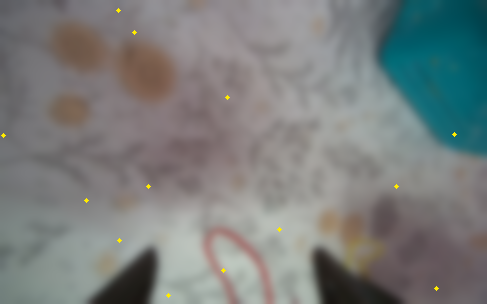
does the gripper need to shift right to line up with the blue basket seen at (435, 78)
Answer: yes
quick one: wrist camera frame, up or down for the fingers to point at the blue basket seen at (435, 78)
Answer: up
